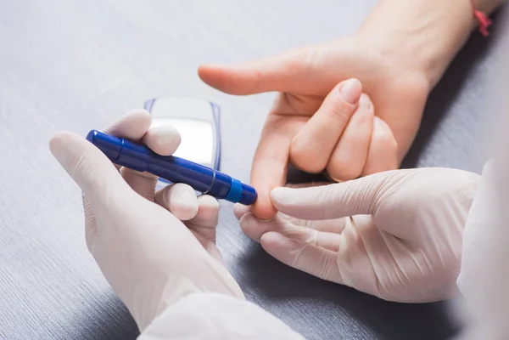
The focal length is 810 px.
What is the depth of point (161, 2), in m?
0.647
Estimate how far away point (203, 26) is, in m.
0.635
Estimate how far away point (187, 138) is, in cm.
55.3
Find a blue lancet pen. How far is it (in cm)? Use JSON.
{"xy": [173, 169], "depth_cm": 47.3}
